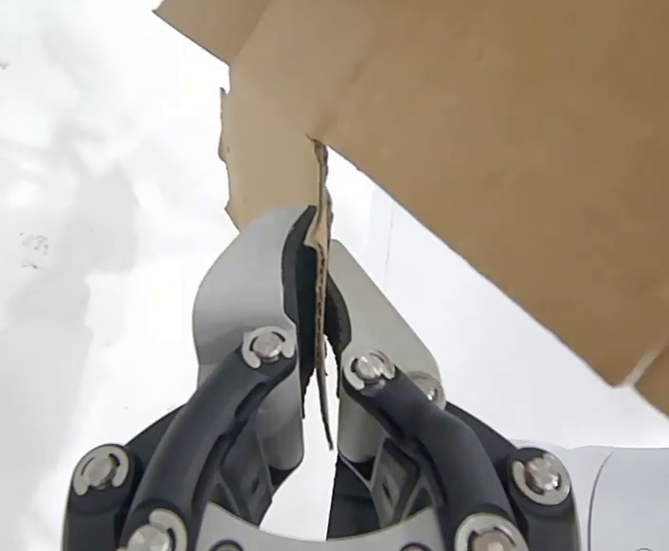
Operator: Could you check if the point at x=566, y=535 is closer to the camera than 9cm? Write 1 for yes and 0 for no.
Robot: 1
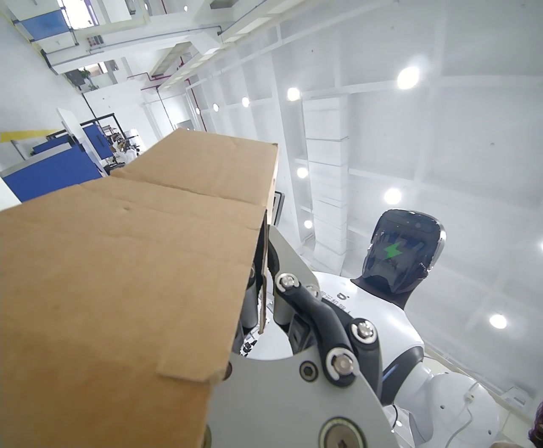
Operator: Could you check if the point at x=130, y=125 is closer to the camera than 1000cm? Write 1 for yes and 0 for no.
Robot: 1
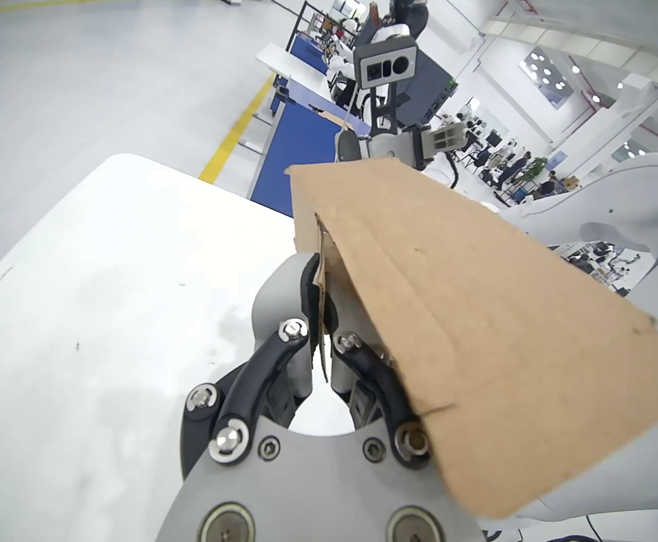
Operator: Could you check if the point at x=191, y=75 is closer to the camera than 100cm? Write 1 for yes and 0 for no.
Robot: 0
